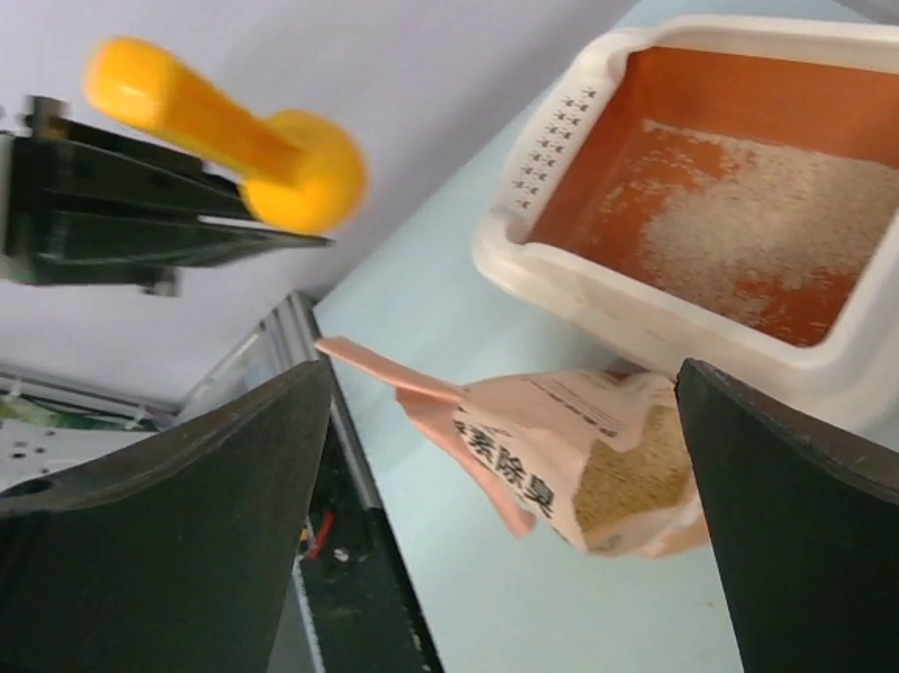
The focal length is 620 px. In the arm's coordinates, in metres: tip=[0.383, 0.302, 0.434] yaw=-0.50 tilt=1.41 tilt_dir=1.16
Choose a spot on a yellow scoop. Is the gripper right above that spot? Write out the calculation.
Yellow scoop: pixel (301, 168)
Going straight down, the gripper lands at: (773, 548)
Error right in the image ≈ -0.116 m
Error up in the image ≈ 0.127 m
Image right, in the arm's axes = (cos(yaw), sin(yaw)) = (cos(-0.50), sin(-0.50)) = (0.878, -0.479)
Image up, in the arm's axes = (-sin(yaw), cos(yaw)) = (0.479, 0.878)
Move = error right × image right + error up × image up = -0.116 × (0.878, -0.479) + 0.127 × (0.479, 0.878) = (-0.041, 0.167) m
Target = tip + move = (0.383, 0.302) + (-0.041, 0.167) = (0.342, 0.469) m
Distance to move = √((-0.041)² + 0.167²) = 0.172 m
Lined up (within 0.02 m)? 0.172 ≥ 0.02, so no
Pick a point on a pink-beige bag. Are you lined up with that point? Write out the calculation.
Pink-beige bag: pixel (580, 449)
Going straight down, the gripper lands at: (773, 548)
Error right in the image ≈ -0.056 m
Error up in the image ≈ 0.030 m
Image right, in the arm's axes = (cos(yaw), sin(yaw)) = (cos(-0.50), sin(-0.50)) = (0.878, -0.479)
Image up, in the arm's axes = (-sin(yaw), cos(yaw)) = (0.479, 0.878)
Move = error right × image right + error up × image up = -0.056 × (0.878, -0.479) + 0.030 × (0.479, 0.878) = (-0.035, 0.053) m
Target = tip + move = (0.383, 0.302) + (-0.035, 0.053) = (0.348, 0.355) m
Distance to move = √((-0.035)² + 0.053²) = 0.064 m
Lined up (within 0.02 m)? 0.064 ≥ 0.02, so no
